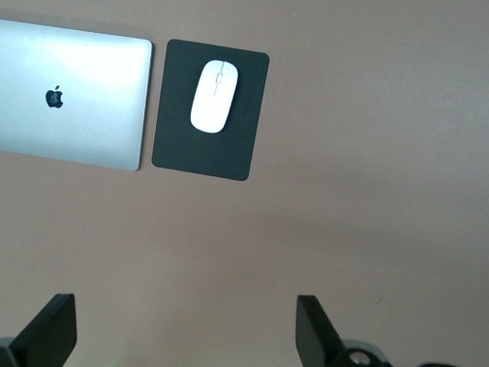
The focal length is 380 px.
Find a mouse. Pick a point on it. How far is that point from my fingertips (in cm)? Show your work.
Where the fingertips would meet: at (185, 314), depth ≈ 16.4 cm
Mouse: at (216, 88), depth ≈ 58.5 cm
Forward = object depth − fingertip depth = 58.5 − 16.4 = 42.1 cm
Right of the fingertips ≈ 2.1 cm
Down from the fingertips ≈ -19.3 cm
Distance = √(forward² + right² + down²) = √(42.1² + 2.1² + (-19.3)²) = 46.4 cm
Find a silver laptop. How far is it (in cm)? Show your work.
Pixel: (56, 93)
Edges: (44, 156), (61, 29)
Apparent size = √((61 − 44)² + (156 − 29)²) = 128 px
Actual size ≈ 21.0 cm
Depth = focal length × actual size ÷ apparent size = 380 × 21.0 ÷ 128 = 62.3 cm
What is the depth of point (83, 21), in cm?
59.3
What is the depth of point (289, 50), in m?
0.586
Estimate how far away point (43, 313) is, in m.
0.132
